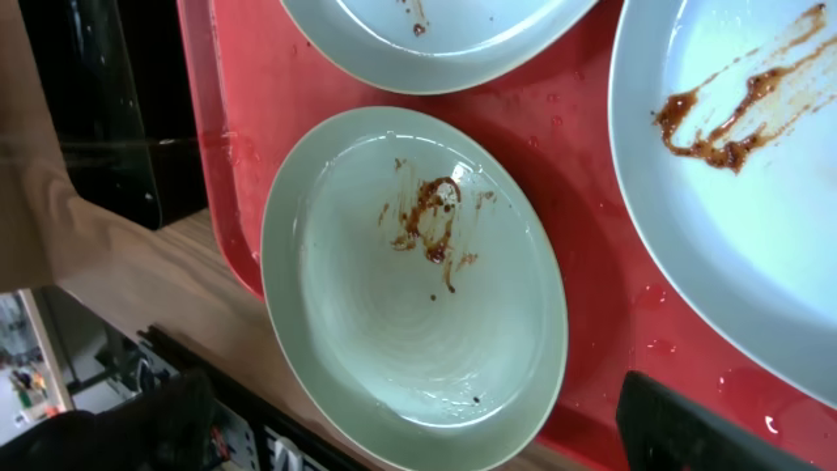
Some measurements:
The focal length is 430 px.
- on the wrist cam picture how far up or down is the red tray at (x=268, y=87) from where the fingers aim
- 4.6 centimetres up in the wrist view.
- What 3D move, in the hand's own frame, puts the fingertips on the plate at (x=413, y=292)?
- Move the gripper 0.1 centimetres to the left, 4.7 centimetres down and 11.5 centimetres forward.
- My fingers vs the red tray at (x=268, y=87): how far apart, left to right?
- 9.0 centimetres to the left.
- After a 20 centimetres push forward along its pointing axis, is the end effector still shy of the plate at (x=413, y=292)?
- No.
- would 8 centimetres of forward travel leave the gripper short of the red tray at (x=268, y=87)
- Yes.
